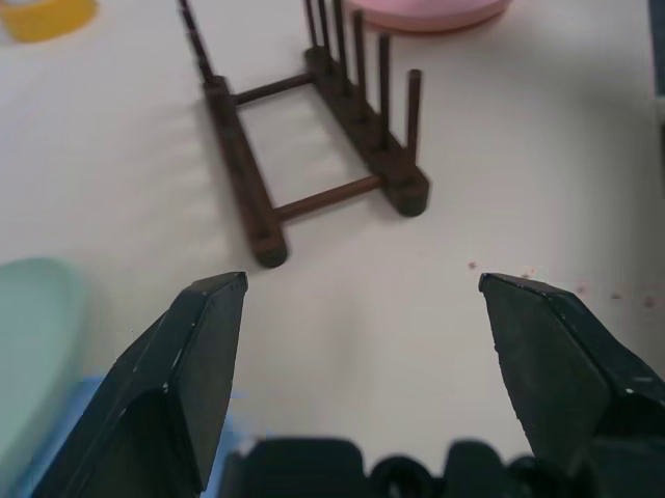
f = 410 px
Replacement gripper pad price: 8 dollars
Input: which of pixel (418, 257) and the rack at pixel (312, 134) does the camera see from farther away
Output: the rack at pixel (312, 134)
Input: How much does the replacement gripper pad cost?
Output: 8 dollars
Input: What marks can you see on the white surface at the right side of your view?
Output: Small reddish spots
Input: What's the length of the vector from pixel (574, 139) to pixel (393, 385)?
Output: about 200 millimetres
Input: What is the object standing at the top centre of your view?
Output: A dark brown dish rack
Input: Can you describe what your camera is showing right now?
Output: My open black gripper is over a white table with a dark pegged rack, a pale green rounded item on the left, and pink and yellow items at the top edge.
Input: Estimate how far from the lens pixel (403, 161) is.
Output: about 243 millimetres
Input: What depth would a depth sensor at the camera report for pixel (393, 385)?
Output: about 183 millimetres
